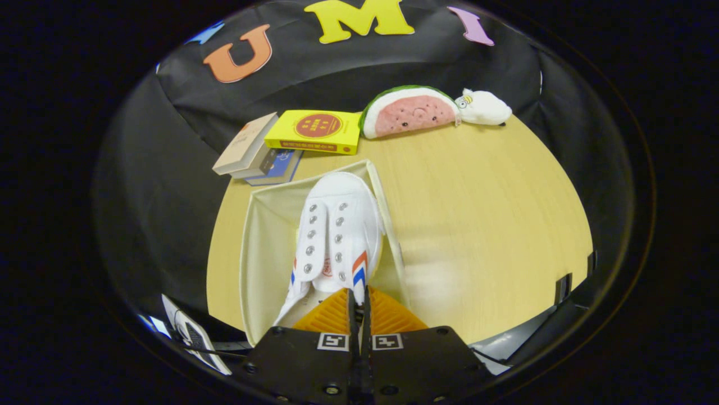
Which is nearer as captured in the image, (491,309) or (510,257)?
(491,309)

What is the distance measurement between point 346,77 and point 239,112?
514 mm

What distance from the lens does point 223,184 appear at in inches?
29.99

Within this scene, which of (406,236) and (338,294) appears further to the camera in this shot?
(406,236)

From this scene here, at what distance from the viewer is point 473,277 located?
9.93 inches

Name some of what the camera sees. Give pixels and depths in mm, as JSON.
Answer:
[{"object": "small white plush", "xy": [483, 108], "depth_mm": 375}, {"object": "white shoe", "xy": [337, 236], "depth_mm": 147}, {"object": "open storage box", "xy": [264, 247], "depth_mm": 235}, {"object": "watermelon plush", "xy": [409, 111], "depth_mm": 403}, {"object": "yellow book", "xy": [315, 130], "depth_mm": 457}, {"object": "table", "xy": [477, 225], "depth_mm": 304}]

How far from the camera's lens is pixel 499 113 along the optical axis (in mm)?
367

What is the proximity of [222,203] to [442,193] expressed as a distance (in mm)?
692

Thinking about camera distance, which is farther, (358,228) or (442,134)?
(442,134)

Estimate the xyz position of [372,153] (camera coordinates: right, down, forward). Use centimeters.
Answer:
(2.1, -16.3, 47.1)

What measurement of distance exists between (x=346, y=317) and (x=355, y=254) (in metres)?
0.057

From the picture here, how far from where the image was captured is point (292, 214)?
29.8 centimetres

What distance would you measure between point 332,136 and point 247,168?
26.2cm

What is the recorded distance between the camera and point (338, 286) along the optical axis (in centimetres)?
13.3

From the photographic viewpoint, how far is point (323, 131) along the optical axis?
18.06 inches

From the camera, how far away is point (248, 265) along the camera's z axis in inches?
7.47

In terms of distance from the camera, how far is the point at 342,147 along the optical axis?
0.455 meters

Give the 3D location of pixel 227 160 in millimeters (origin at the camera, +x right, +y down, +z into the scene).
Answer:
(-424, -164, 420)
